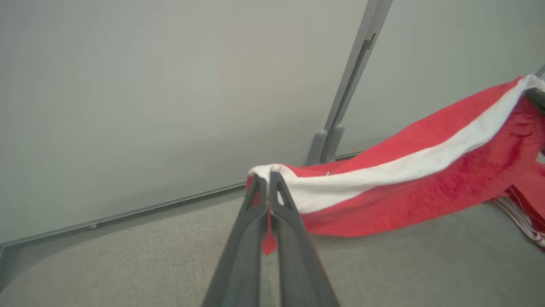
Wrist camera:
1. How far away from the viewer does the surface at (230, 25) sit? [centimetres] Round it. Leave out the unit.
32
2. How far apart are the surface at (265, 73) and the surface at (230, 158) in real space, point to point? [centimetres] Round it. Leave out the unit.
23
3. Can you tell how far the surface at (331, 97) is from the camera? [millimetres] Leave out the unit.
527
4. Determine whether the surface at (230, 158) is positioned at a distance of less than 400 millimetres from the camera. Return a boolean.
False
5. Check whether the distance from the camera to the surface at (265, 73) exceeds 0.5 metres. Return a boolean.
False
